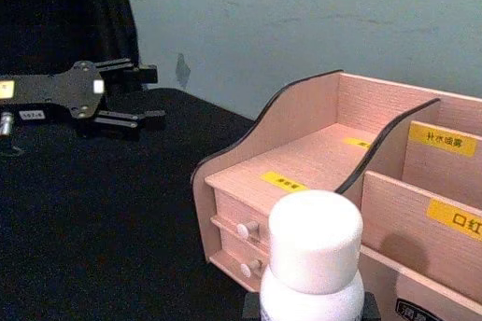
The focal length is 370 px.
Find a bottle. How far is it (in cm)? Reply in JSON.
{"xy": [312, 286], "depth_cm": 12.4}
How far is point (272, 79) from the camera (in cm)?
58.7
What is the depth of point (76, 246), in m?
0.35
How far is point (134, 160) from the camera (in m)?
0.52
